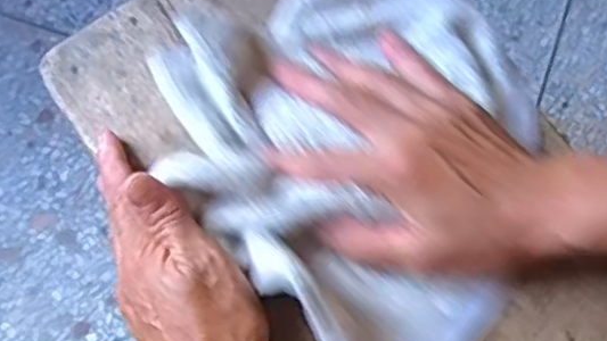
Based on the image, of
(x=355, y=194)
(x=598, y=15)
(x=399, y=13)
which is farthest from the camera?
(x=598, y=15)

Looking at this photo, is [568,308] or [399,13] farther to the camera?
[399,13]

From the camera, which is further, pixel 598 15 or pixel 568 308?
pixel 598 15

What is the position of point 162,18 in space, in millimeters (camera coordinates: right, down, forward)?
(-78, -85, 444)

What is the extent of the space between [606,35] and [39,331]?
65.5cm

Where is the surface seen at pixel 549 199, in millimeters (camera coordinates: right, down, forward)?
(113, 13, 340)

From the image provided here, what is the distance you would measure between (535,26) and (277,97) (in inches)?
20.44

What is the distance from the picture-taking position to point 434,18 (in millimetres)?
414

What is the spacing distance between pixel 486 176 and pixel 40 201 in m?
0.548

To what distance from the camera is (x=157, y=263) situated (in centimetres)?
35.7

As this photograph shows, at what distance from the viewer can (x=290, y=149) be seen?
389mm

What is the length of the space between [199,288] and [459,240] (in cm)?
12.0

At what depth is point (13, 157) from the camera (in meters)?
0.794

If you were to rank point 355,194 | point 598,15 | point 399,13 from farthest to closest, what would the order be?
point 598,15, point 399,13, point 355,194

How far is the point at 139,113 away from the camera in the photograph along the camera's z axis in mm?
423

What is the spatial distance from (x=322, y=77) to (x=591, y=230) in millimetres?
159

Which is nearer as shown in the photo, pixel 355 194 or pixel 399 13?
pixel 355 194

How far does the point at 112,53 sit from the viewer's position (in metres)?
0.437

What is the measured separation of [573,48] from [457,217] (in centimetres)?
54.3

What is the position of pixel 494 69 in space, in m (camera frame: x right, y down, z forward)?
(0.105, -0.055, 0.412)

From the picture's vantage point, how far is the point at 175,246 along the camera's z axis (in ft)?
1.164

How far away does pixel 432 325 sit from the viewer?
36.4cm

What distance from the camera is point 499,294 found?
373 millimetres
